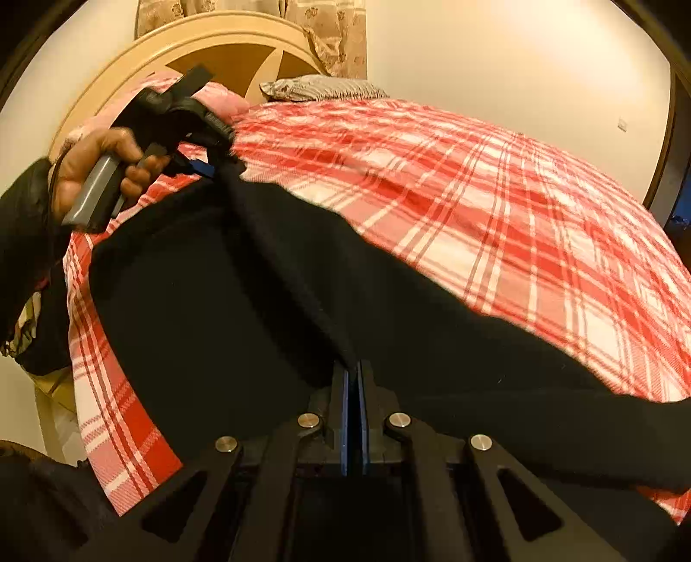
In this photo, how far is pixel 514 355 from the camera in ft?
0.464

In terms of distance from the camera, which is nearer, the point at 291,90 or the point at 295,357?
the point at 295,357

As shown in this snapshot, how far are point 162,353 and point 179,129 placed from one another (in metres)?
0.188

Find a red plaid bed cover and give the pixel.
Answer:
[475, 195]

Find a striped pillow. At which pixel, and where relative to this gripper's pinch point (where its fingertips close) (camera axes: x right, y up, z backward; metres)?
[319, 87], offset (-0.127, 0.979, -0.778)

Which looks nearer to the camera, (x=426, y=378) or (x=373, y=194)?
(x=426, y=378)

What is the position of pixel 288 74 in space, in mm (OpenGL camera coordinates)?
(-301, 1128, -958)

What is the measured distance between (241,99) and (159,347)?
0.845 m

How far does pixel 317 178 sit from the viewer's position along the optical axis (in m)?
0.310

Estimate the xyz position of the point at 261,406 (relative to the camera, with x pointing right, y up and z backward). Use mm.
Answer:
(-46, -58, -129)

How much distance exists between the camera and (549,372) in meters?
0.131

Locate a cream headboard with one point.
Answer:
(224, 48)

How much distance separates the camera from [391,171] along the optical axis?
33.0 cm

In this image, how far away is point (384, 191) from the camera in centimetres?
28.9

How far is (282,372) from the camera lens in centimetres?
14.2

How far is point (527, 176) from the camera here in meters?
0.405

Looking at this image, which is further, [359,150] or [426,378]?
[359,150]

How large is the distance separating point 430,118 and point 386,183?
0.655m

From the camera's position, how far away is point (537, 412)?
114 millimetres

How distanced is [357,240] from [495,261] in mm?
131
